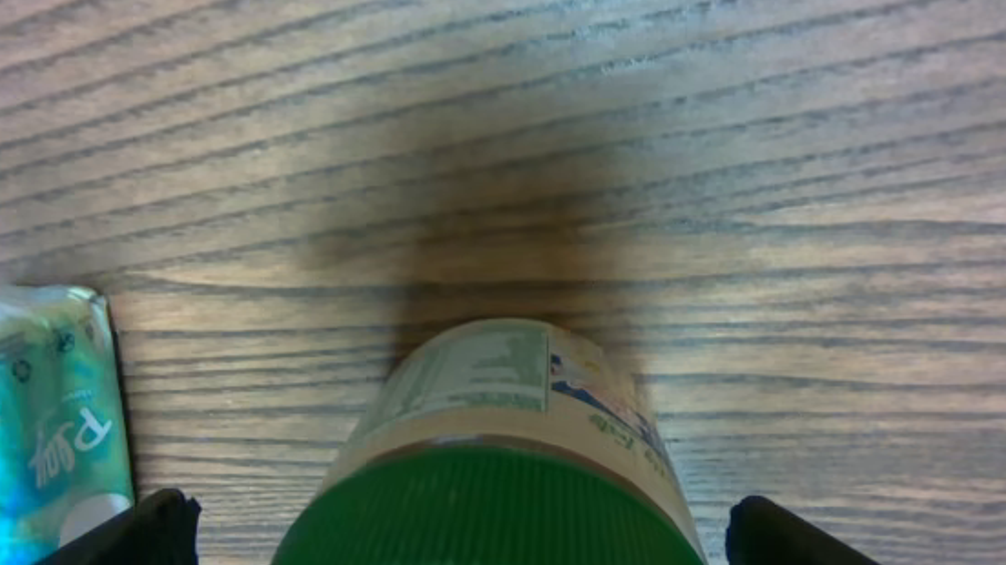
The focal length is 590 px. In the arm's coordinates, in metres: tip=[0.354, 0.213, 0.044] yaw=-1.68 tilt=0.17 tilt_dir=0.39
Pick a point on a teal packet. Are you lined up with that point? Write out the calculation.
Teal packet: pixel (15, 462)
Going straight down, the gripper lands at: (495, 395)
Offset right in the image ≈ -0.093 m
Offset up in the image ≈ -0.002 m
Image right, in the arm's axes = (cos(yaw), sin(yaw)) = (cos(-1.68), sin(-1.68)) = (-0.109, -0.994)
Image up, in the arm's axes = (-sin(yaw), cos(yaw)) = (0.994, -0.109)
Move = offset right * image right + offset up * image up = -0.093 * (-0.109, -0.994) + (-0.002) * (0.994, -0.109) = (0.008, 0.093) m
Goal = tip + move = (0.354, 0.213) + (0.008, 0.093) = (0.362, 0.306) m
Length of the move = sqrt(0.008^2 + 0.093^2) = 0.093 m
Lined up (within 0.02 m)? 0.093 >= 0.02, so no
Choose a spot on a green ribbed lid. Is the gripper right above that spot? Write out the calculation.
Green ribbed lid: pixel (472, 540)
Going straight down, the gripper lands at: (495, 395)
Offset right in the image ≈ 0.002 m
Offset up in the image ≈ 0.018 m (as if seen from straight overhead; perspective puts the point's pixel below the landing spot)
Image right, in the arm's axes = (cos(yaw), sin(yaw)) = (cos(-1.68), sin(-1.68)) = (-0.109, -0.994)
Image up, in the arm's axes = (-sin(yaw), cos(yaw)) = (0.994, -0.109)
Move = offset right * image right + offset up * image up = 0.002 * (-0.109, -0.994) + 0.018 * (0.994, -0.109) = (0.018, -0.004) m
Goal = tip + move = (0.354, 0.213) + (0.018, -0.004) = (0.372, 0.209) m
Length of the move = sqrt(0.018^2 + (-0.004)^2) = 0.018 m
Lined up (within 0.02 m)? 0.018 < 0.02, so yes
